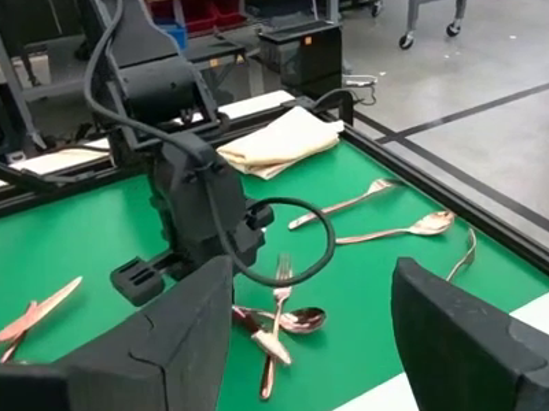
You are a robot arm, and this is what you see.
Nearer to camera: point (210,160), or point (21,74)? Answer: point (210,160)
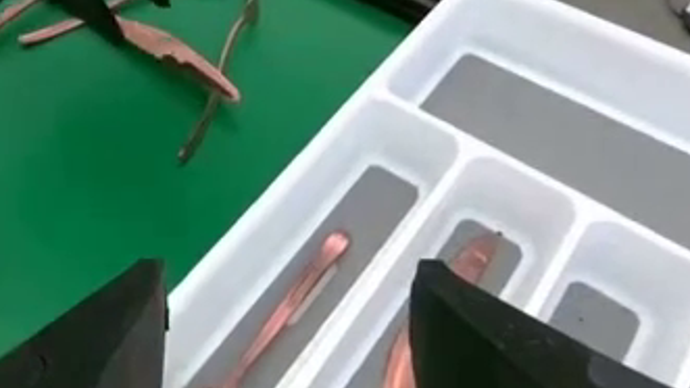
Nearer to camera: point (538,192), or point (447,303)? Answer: point (447,303)
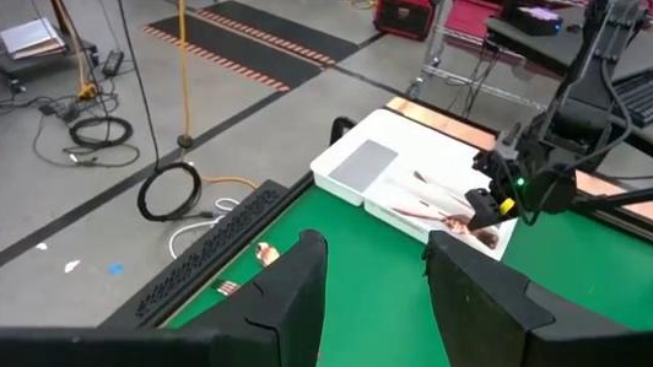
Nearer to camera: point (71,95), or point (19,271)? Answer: point (19,271)
